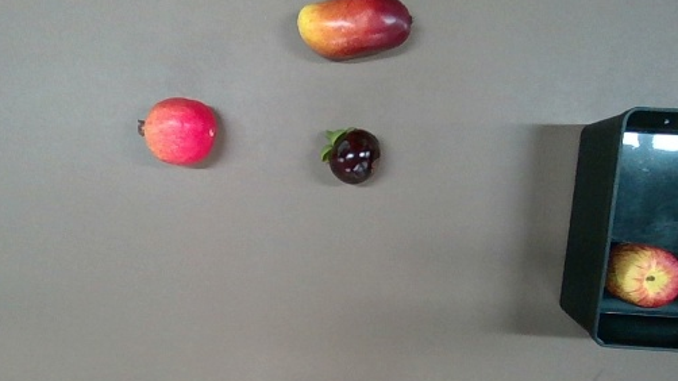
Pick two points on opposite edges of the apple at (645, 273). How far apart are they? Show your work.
Actual size ≈ 6.5 cm
Edge pixels: (641, 305), (650, 246)
Apparent size = √((650 − 641)² + (305 − 246)²) = 60 px
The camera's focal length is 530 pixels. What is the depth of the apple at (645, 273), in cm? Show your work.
Depth = focal length × actual size ÷ apparent size = 530 × 6.5 ÷ 60 = 57.4 cm
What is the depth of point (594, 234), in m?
0.543
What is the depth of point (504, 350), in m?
0.644
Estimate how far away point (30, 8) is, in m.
0.621
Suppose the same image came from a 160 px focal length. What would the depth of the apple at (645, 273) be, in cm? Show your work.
Depth = focal length × actual size ÷ apparent size = 160 × 6.5 ÷ 60 = 17.3 cm
